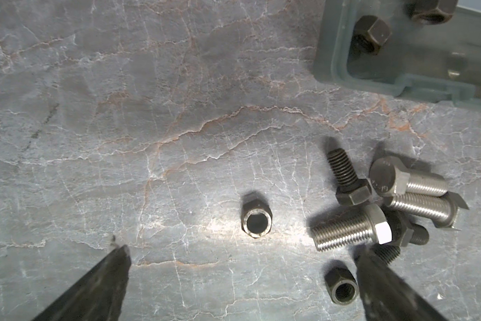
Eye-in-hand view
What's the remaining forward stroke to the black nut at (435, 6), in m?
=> 0.091 m
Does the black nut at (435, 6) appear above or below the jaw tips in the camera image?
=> above
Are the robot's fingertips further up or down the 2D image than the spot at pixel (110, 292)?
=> up
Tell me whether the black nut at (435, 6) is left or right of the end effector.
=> right
